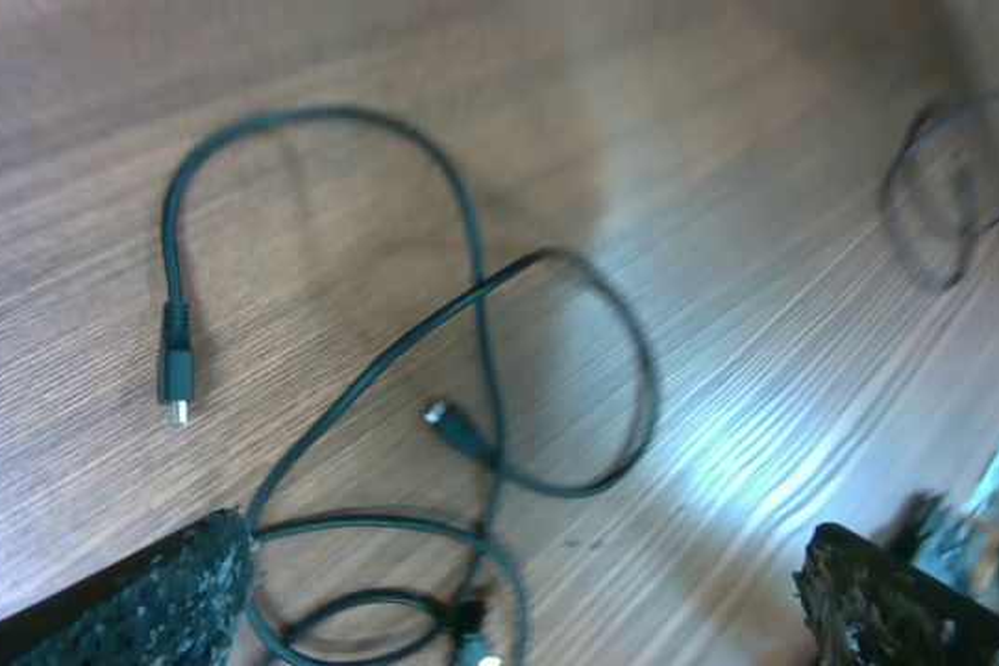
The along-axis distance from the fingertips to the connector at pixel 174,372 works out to 13.8 centimetres.
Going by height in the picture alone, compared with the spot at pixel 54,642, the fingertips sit higher.
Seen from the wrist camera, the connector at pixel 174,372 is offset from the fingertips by 14.5 centimetres to the left.
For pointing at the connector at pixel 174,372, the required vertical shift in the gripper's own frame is down.
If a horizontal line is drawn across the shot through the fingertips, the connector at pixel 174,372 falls above it.
